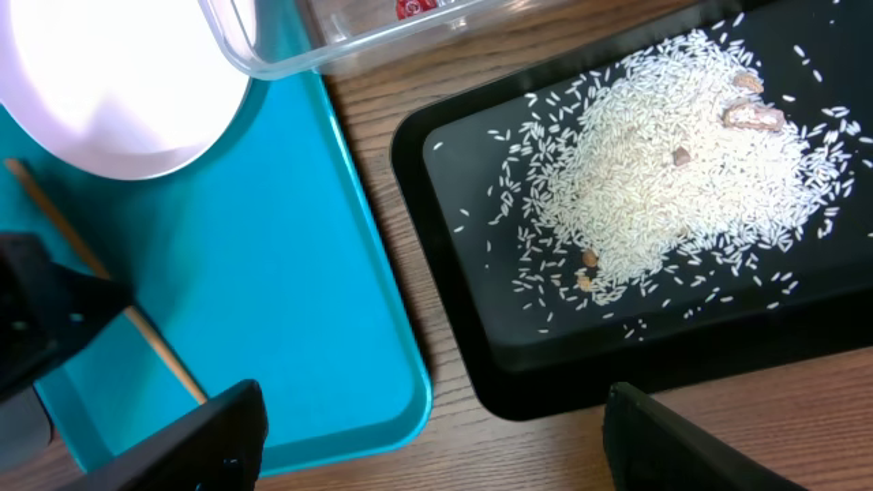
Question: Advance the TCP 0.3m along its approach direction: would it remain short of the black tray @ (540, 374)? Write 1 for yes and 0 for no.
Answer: 0

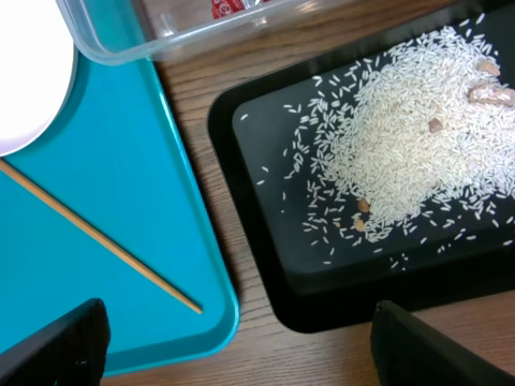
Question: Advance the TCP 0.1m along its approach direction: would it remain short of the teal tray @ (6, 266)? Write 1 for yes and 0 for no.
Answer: 1

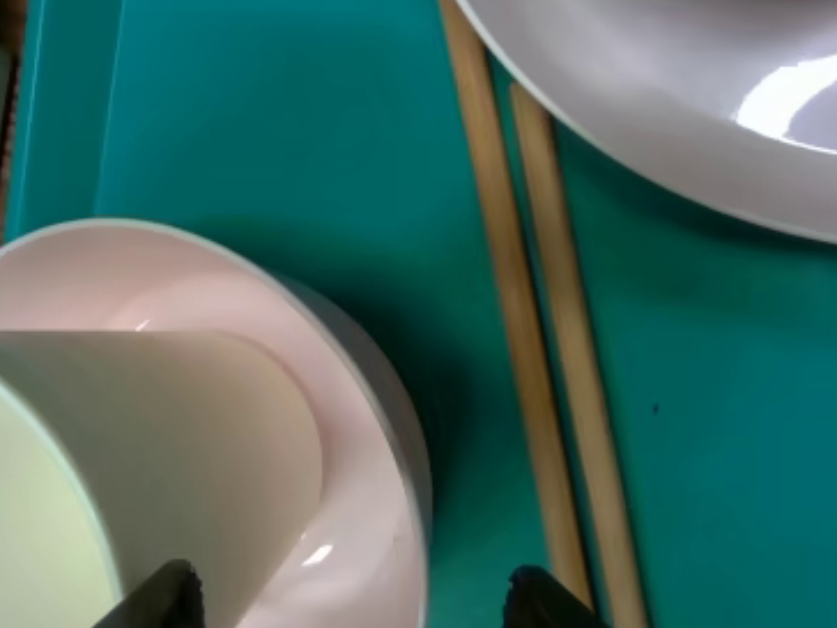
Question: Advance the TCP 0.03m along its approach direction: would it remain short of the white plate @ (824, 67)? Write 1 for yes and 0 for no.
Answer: 1

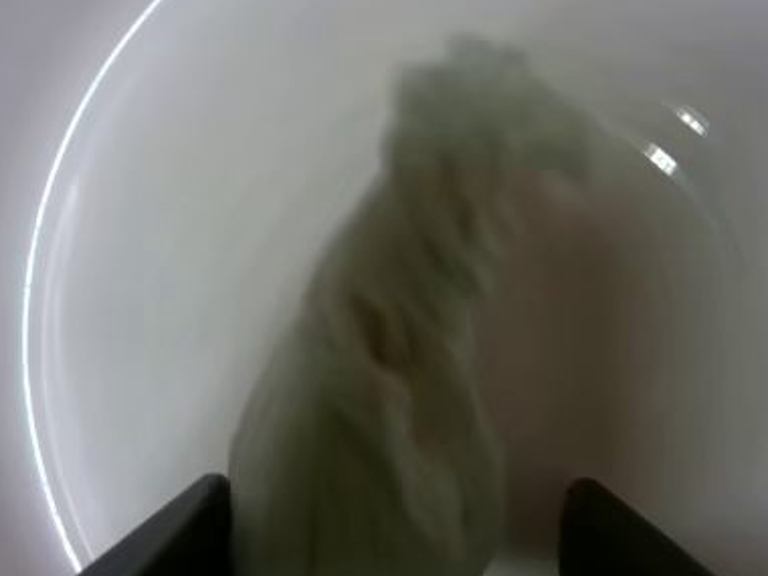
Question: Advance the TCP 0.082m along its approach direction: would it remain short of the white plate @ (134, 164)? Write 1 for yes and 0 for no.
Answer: 0

